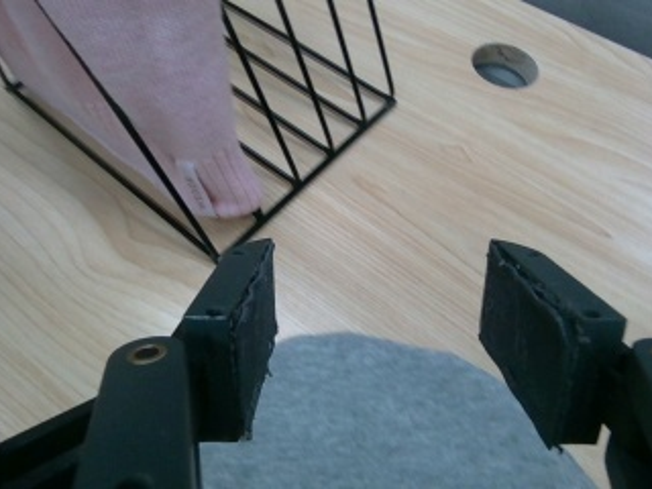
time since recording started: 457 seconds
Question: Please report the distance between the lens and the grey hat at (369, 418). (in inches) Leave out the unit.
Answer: 7.6

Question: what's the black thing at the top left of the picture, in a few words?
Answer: a wire basket

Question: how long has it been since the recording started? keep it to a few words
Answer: 457 seconds

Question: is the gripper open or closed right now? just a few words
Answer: open, jaws apart

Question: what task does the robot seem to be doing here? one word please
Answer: tidying

